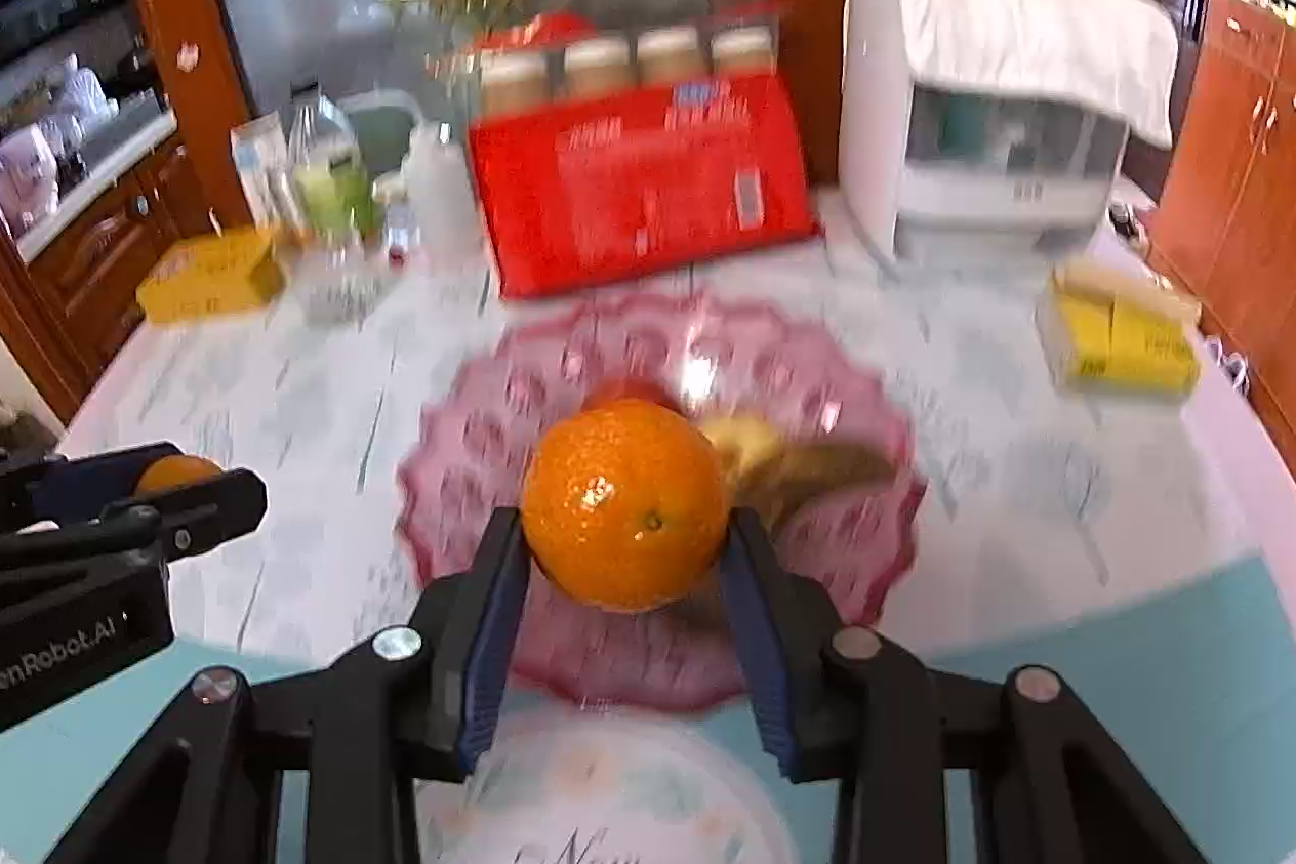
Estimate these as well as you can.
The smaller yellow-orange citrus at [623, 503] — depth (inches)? around 4.2 in
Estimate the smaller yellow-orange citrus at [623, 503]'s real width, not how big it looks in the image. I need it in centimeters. around 3.8 cm
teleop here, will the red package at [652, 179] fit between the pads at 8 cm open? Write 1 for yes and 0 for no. 0
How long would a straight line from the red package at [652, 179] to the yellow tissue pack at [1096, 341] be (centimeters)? around 37.7 cm
